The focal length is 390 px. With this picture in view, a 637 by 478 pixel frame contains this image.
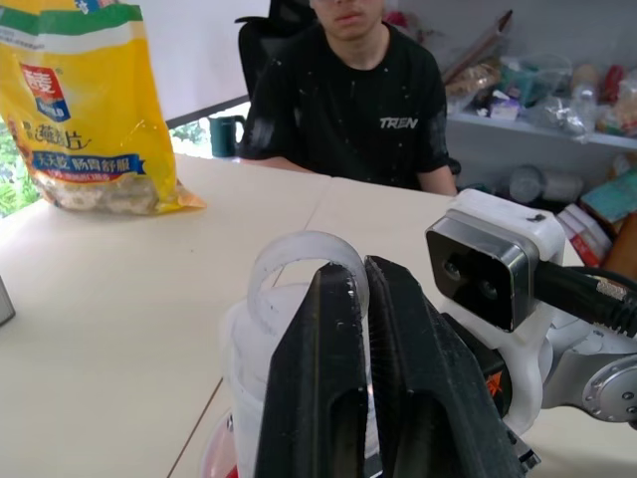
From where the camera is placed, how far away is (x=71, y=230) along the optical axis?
47.0 cm

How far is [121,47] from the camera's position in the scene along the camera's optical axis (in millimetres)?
401

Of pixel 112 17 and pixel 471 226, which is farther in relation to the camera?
pixel 112 17

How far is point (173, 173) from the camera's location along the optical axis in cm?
50.9

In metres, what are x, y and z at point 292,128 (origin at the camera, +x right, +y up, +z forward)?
(-0.060, 0.259, 0.901)

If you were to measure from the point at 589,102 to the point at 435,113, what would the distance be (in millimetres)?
738

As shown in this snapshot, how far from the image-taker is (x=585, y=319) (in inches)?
5.31

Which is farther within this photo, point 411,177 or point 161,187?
point 411,177

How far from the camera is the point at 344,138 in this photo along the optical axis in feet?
2.990

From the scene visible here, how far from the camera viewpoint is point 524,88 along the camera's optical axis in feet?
4.485

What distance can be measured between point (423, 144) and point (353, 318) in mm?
949

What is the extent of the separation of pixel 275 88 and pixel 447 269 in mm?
803

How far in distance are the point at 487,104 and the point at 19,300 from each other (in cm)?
150.0

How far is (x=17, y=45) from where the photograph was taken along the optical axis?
378mm

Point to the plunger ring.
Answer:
(300, 261)

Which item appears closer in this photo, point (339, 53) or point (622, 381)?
point (622, 381)

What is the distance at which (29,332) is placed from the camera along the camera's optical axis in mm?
336

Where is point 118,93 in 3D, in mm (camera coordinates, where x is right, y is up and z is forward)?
(-214, 160, 417)
